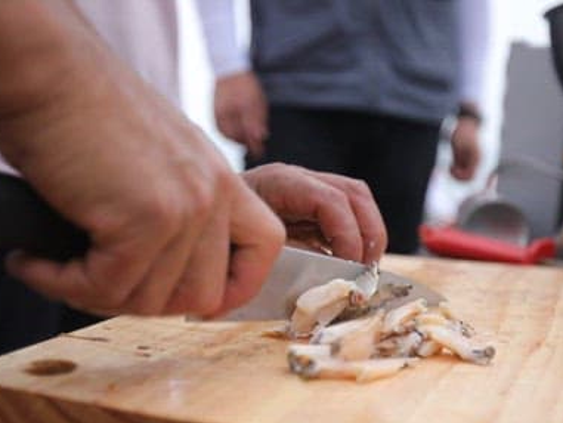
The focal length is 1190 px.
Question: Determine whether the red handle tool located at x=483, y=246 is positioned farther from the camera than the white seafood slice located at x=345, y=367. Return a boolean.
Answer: True

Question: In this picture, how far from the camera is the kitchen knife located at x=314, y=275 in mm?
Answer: 677 mm

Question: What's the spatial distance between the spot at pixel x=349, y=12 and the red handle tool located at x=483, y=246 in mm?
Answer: 242 mm

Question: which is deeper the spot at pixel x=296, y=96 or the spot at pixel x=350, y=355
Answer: The spot at pixel x=296, y=96

